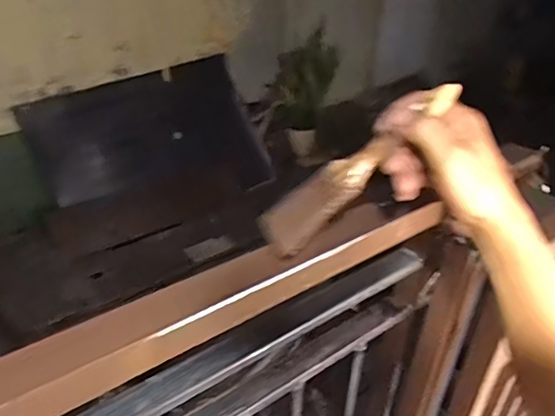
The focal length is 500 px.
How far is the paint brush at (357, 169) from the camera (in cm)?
39.7
